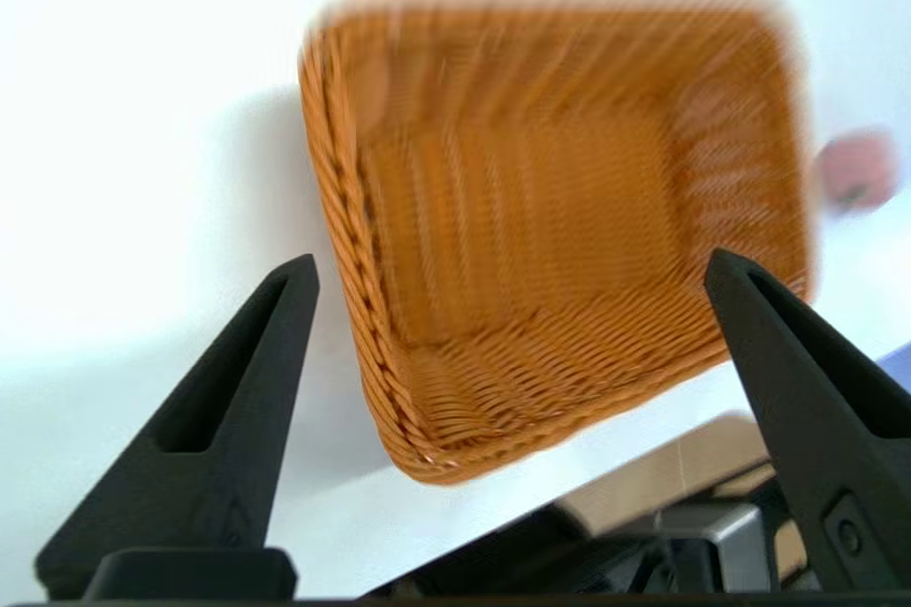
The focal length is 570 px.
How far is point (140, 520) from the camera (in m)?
0.066
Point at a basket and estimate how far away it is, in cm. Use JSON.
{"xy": [345, 236], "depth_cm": 21.2}
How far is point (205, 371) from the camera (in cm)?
8.7
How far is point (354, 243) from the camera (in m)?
0.213
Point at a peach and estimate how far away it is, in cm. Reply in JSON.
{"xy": [855, 169], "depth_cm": 48.8}
